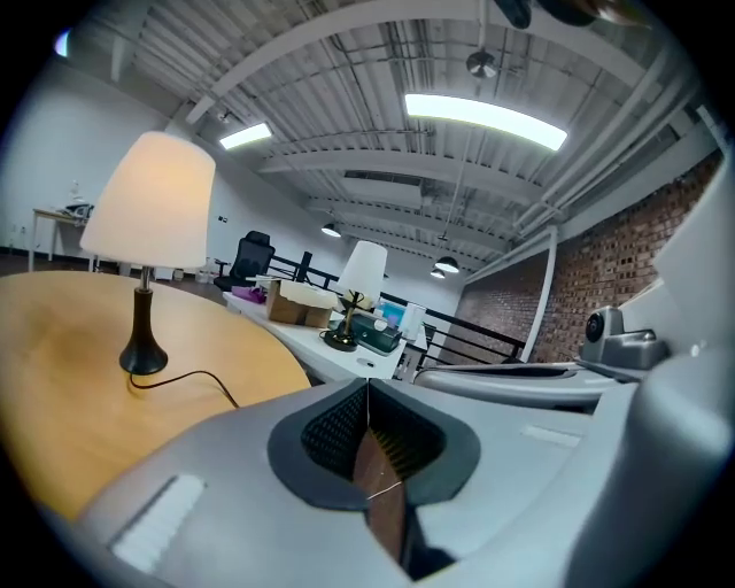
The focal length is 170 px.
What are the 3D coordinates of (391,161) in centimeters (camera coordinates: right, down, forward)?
(36.7, -189.8, 214.5)

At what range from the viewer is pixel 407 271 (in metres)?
5.22

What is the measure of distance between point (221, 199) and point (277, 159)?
1.46 m

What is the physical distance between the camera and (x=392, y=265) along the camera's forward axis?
5.36 m

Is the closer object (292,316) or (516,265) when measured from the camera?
(292,316)

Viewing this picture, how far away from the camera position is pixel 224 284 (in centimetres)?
161.2

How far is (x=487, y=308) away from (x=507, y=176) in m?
2.69

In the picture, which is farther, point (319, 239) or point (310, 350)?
point (319, 239)

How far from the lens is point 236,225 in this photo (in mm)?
3289

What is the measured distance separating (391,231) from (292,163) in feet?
10.39

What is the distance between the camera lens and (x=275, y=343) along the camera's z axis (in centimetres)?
48.5

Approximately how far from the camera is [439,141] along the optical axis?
166.8cm

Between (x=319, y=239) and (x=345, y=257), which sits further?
(x=319, y=239)

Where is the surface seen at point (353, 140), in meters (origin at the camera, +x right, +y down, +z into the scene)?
(-0.190, -2.307, 2.132)

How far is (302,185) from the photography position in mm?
4140

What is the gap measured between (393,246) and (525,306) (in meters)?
3.92

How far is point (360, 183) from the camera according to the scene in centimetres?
281.8
